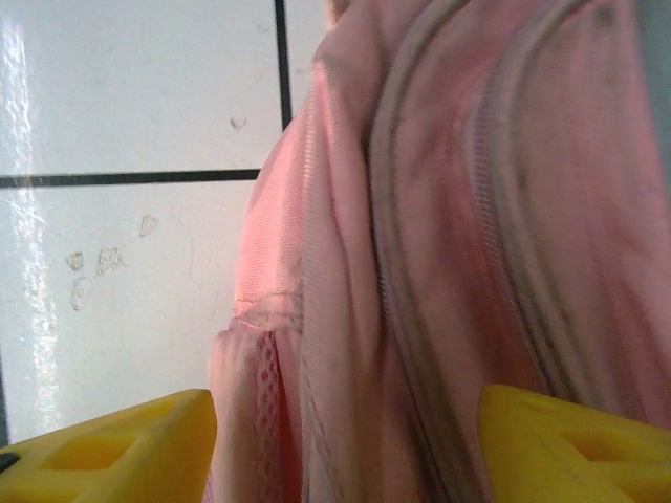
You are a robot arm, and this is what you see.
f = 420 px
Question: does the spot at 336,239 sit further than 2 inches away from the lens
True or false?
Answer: True.

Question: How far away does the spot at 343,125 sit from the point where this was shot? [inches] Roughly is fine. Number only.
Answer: 4

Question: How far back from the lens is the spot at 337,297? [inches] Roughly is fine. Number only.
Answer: 4

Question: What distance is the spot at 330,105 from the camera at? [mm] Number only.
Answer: 101

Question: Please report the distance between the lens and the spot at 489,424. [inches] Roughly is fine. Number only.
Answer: 3

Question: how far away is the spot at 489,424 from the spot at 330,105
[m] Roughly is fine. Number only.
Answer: 0.08

